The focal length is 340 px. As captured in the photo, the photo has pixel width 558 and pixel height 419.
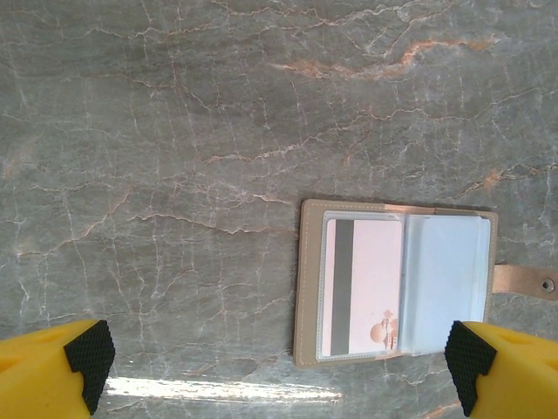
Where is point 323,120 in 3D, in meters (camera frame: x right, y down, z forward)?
(0.030, -0.057, 0.216)

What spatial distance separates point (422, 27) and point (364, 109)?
0.246 ft

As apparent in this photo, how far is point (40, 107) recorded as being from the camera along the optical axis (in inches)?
6.67

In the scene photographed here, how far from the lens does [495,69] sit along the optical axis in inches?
10.09

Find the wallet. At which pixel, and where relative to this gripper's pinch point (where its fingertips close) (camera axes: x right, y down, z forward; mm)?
(307, 288), offset (19, 14, 120)

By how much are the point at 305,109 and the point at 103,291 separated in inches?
6.13

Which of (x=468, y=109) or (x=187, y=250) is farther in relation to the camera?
(x=468, y=109)

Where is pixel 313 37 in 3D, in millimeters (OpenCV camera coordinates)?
(24, -107, 211)

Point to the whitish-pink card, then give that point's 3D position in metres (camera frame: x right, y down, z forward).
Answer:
(370, 279), at (0.062, 0.045, 0.221)

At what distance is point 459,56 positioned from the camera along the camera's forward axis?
0.806ft

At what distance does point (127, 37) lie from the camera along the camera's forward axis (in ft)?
0.59

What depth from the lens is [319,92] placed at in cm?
21.4

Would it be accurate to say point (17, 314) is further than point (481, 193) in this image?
No

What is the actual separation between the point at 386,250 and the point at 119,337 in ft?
0.55

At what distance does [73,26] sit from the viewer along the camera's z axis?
0.565ft

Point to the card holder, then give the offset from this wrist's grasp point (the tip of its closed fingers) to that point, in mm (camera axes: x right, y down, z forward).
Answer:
(445, 279), offset (116, 13, 142)

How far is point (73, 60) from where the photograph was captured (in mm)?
173

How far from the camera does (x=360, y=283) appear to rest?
0.22 metres

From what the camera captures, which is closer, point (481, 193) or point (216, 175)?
point (216, 175)
